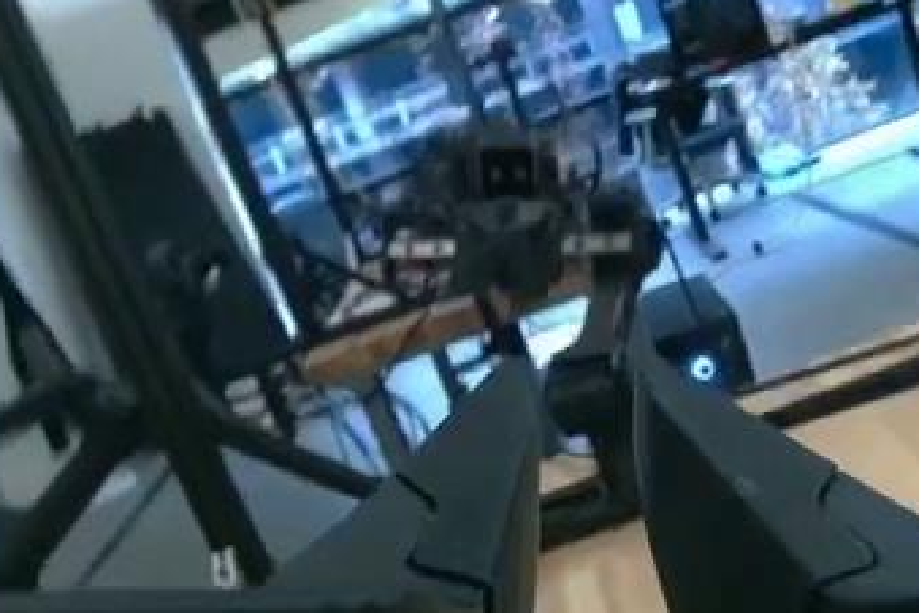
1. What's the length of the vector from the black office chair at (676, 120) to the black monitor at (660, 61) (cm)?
33.2 cm.
